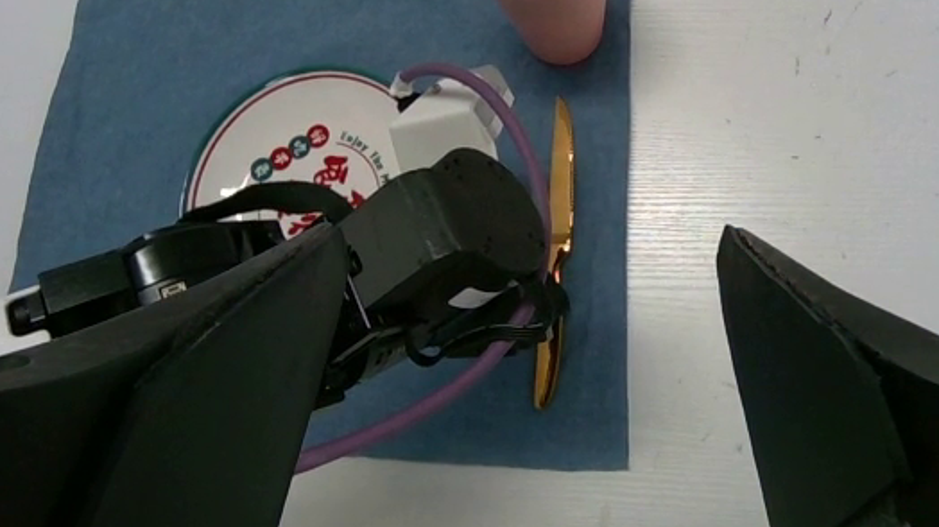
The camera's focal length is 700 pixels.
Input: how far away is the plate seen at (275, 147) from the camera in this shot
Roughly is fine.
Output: approx. 53 cm
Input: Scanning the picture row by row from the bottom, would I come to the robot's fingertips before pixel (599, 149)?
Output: yes
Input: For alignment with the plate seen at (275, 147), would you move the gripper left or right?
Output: left
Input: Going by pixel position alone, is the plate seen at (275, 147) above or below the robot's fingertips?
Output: above
